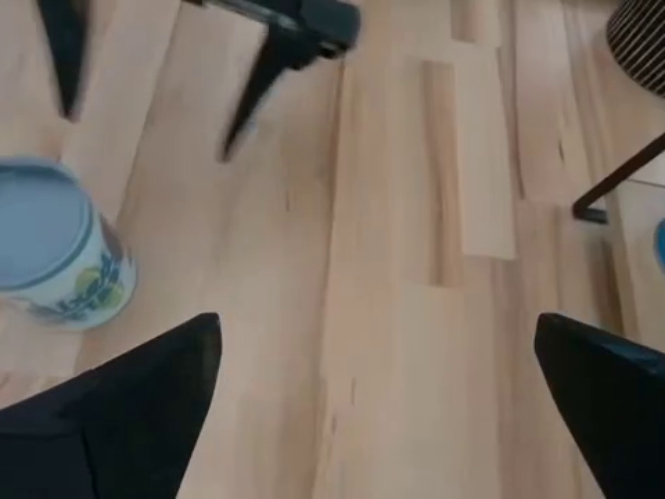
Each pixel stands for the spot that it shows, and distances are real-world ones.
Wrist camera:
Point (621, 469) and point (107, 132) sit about 339 mm from each other.
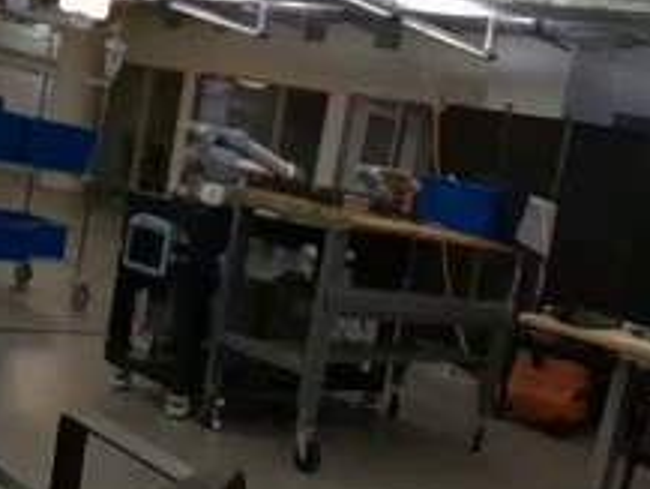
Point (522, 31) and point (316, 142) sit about 1241 mm from each other.
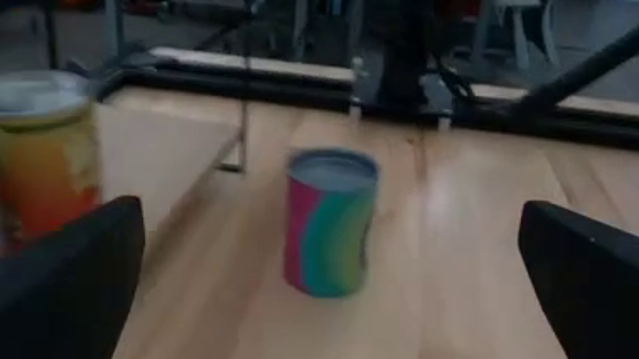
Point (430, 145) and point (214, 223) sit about 281 mm from each other.
